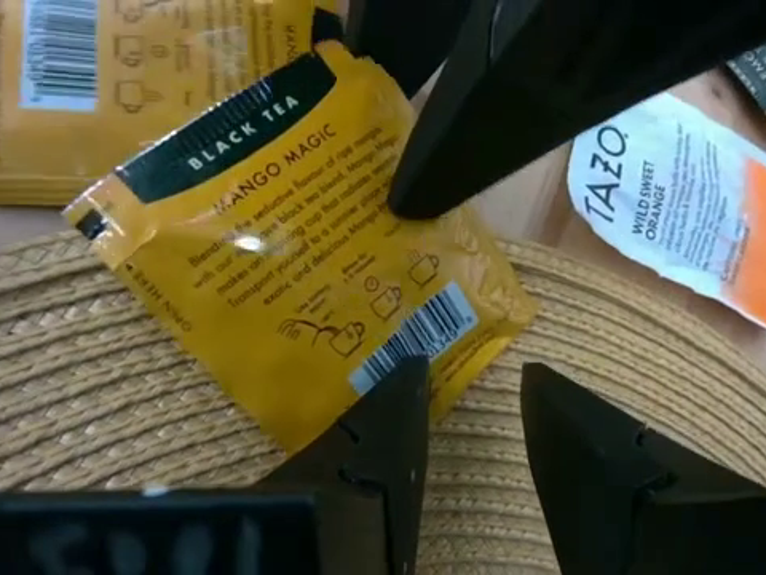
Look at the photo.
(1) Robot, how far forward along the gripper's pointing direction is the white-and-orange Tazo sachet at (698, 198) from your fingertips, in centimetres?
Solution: 4.4 centimetres
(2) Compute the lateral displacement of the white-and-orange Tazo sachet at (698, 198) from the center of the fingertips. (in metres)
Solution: right: 0.063 metres
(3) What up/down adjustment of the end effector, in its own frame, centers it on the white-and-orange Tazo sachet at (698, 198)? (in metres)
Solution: up: 0.031 metres
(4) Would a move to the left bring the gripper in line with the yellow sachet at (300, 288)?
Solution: yep
